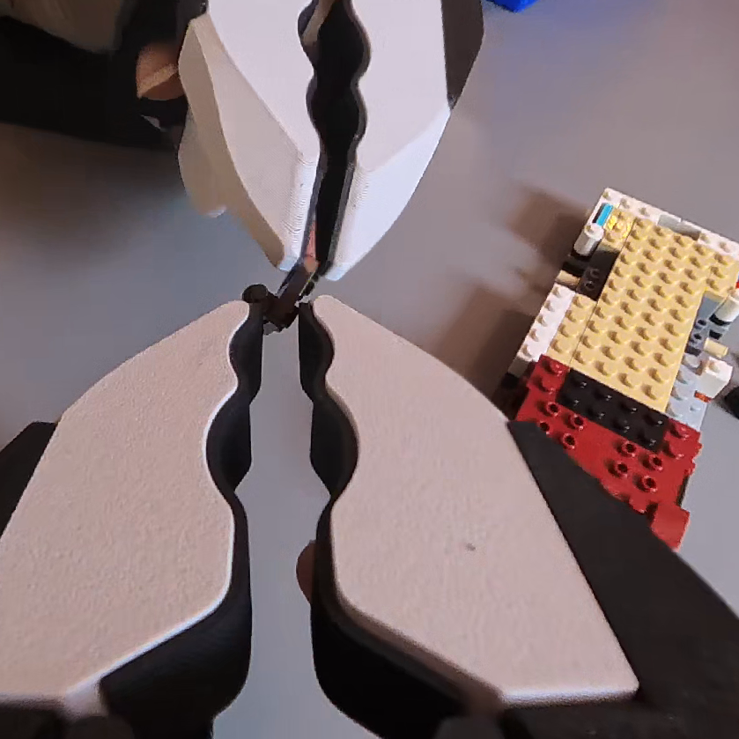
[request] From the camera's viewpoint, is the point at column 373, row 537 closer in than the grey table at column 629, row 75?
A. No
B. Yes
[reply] B
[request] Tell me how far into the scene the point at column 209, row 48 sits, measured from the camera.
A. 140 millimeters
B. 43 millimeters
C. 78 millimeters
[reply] A
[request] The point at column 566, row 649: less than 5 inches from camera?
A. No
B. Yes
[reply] B
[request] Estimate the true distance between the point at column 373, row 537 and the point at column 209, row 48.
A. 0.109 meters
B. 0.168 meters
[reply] A
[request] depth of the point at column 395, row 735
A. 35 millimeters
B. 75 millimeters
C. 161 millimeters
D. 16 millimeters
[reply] B
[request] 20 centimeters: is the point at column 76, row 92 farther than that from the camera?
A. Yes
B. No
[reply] A
